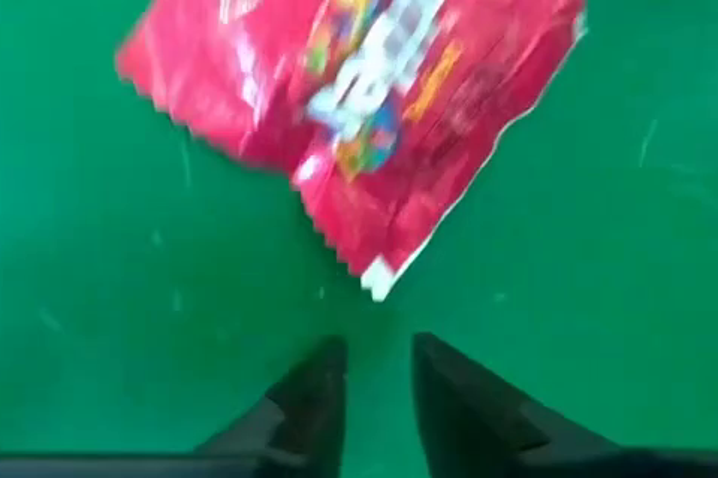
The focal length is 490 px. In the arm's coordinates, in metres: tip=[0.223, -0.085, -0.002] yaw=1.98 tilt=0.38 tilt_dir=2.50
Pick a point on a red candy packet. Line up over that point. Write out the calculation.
Red candy packet: pixel (358, 94)
Where the gripper would land: (368, 345)
Error right in the image ≈ -0.006 m
Error up in the image ≈ 0.056 m
Image right, in the arm's axes = (cos(yaw), sin(yaw)) = (cos(1.98), sin(1.98)) = (-0.398, 0.917)
Image up, in the arm's axes = (-sin(yaw), cos(yaw)) = (-0.917, -0.398)
Move = error right × image right + error up × image up = -0.006 × (-0.398, 0.917) + 0.056 × (-0.917, -0.398) = (-0.049, -0.028) m
Target = tip + move = (0.223, -0.085) + (-0.049, -0.028) = (0.174, -0.113) m
Length of the move = √((-0.049)² + (-0.028)²) = 0.056 m
Lined up before moving (within 0.02 m)? 0.056 ≥ 0.02, so no
